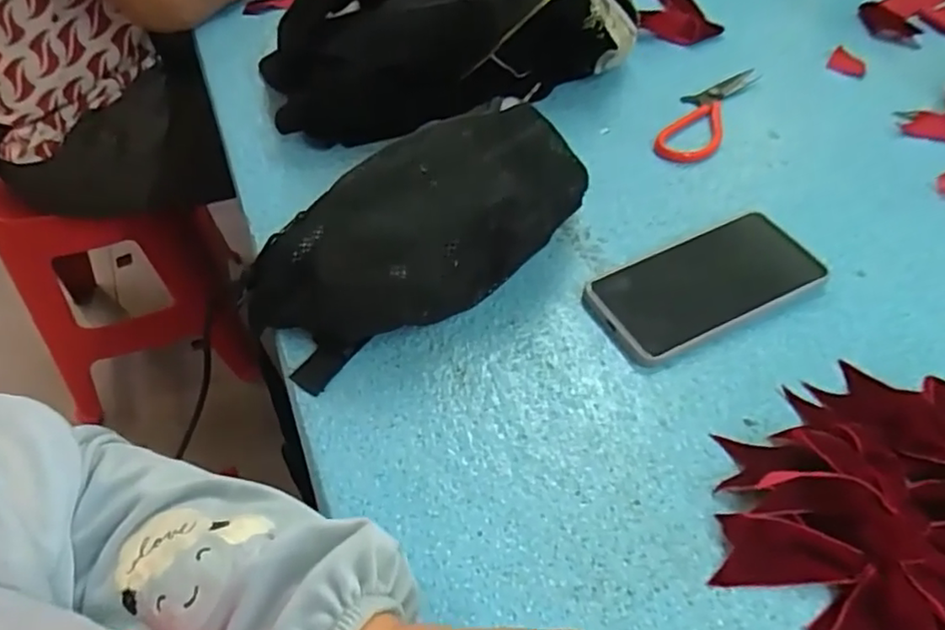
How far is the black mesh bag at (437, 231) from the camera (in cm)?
45.7
